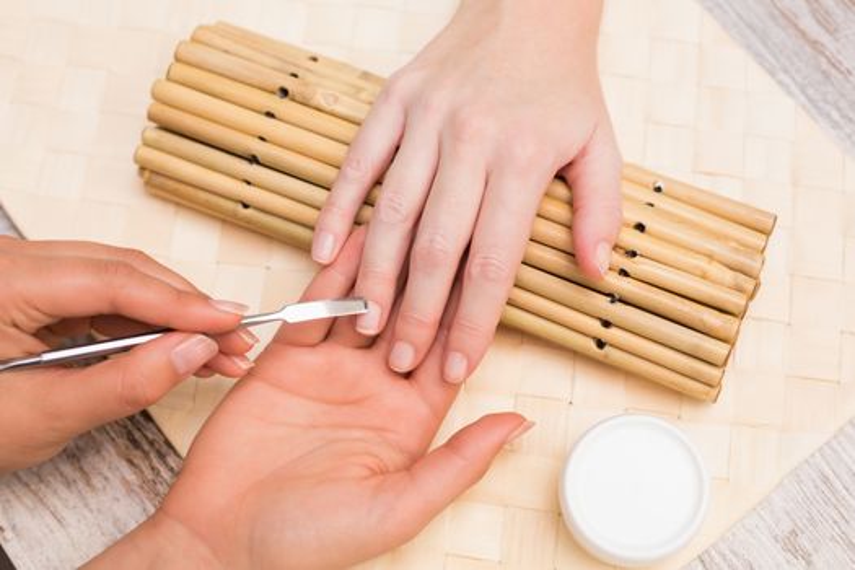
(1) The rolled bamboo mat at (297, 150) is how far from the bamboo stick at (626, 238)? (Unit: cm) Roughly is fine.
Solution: 14 cm
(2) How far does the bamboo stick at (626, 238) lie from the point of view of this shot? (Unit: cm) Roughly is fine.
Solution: 60 cm
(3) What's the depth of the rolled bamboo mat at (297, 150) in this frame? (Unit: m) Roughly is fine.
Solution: 0.63 m
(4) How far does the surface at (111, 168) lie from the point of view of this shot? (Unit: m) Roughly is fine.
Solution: 0.66 m
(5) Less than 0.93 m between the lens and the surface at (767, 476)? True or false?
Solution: true
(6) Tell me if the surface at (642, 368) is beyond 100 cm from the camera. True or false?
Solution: false
